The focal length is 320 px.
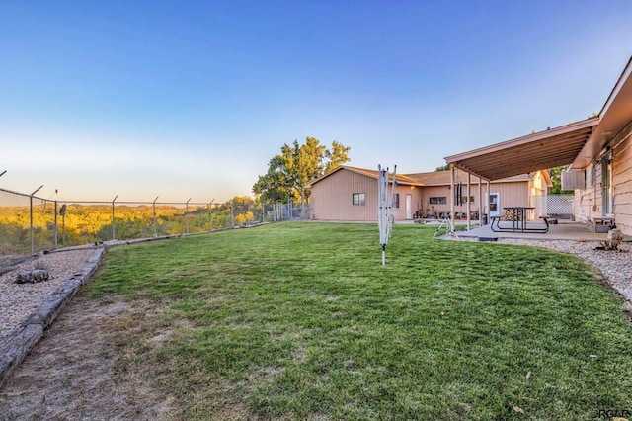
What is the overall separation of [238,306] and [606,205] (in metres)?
11.5

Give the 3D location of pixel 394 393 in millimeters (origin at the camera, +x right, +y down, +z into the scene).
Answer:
(456, 1064, 1852)

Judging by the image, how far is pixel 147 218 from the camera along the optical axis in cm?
1266

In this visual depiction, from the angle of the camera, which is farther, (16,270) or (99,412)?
(16,270)

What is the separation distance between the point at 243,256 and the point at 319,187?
1662 cm

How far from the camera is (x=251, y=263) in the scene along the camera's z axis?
20.4 ft

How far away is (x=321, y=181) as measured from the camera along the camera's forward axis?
23203 mm

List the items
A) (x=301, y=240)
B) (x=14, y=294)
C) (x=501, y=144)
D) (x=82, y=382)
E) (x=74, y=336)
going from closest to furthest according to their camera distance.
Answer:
(x=82, y=382), (x=74, y=336), (x=14, y=294), (x=501, y=144), (x=301, y=240)

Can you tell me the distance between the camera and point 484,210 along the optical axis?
19719 millimetres

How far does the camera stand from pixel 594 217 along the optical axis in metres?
9.98

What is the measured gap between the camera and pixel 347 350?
7.98 ft

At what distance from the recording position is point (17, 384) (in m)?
2.16

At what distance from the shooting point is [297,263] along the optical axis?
6.05m

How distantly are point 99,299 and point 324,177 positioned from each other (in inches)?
757

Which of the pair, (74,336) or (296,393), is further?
(74,336)

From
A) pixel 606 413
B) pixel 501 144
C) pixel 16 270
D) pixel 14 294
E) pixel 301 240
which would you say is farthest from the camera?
pixel 301 240

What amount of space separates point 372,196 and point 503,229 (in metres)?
10.3

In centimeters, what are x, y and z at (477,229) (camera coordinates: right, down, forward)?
(567, 68, 1119)

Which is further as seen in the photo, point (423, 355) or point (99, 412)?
point (423, 355)

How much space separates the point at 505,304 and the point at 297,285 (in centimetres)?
249

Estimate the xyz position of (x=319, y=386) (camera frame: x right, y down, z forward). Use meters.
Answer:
(0.02, 1.09, 1.96)

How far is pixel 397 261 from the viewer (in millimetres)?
5969

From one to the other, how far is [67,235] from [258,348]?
1080cm
